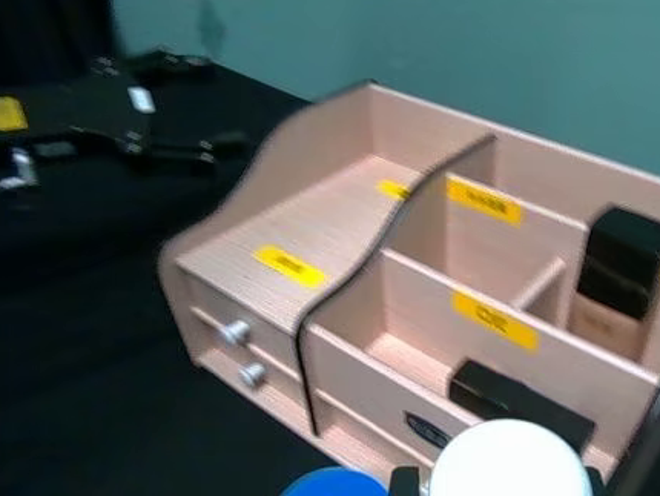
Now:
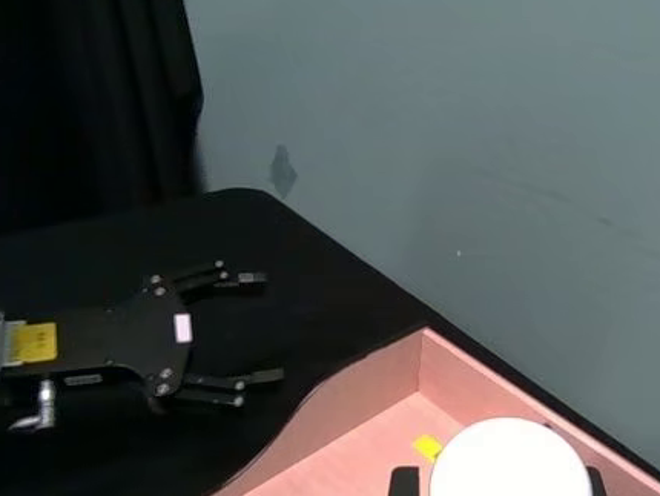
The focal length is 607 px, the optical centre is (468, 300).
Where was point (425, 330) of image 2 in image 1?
[372, 86]
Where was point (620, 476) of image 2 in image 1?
[559, 160]
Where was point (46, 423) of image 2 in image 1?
[29, 180]
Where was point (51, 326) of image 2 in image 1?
[11, 101]
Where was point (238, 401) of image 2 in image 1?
[207, 157]
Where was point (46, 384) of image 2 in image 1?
[19, 151]
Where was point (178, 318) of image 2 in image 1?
[133, 91]
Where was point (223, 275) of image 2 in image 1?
[171, 60]
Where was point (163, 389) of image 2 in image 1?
[133, 147]
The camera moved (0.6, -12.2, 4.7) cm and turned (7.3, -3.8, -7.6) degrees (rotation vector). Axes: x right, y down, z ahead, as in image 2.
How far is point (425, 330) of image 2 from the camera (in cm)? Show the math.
Same point in image 1: (372, 86)
Lens distortion: small
Without the rotation = (372, 86) rotated by (-7.3, 3.8, 7.6) degrees = (438, 163)
Parallax in y = 163 - 330 = -167 px
Pixels from centre = 163 - 300 = -137 px
Depth = (focal length * move down - pixels from centre * move ahead) / parallax = (607 * (-12.2) - (-137) * 4.7) / (-167) = (-7405.4 - (-643.9)) / (-167) = -6761.5 / (-167) = 40.5 cm
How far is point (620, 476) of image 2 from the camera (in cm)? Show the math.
Same point in image 1: (559, 160)
Lens distortion: small
Without the rotation = (559, 160) rotated by (-7.3, 3.8, 7.6) degrees = (611, 254)
Parallax in y = 254 - 476 = -222 px
Pixels from centre = 254 - 300 = -46 px
Depth = (focal length * move down - pixels from centre * move ahead) / parallax = (607 * (-12.2) - (-46) * 4.7) / (-222) = (-7405.4 - (-216.2)) / (-222) = -7189.2 / (-222) = 32.4 cm
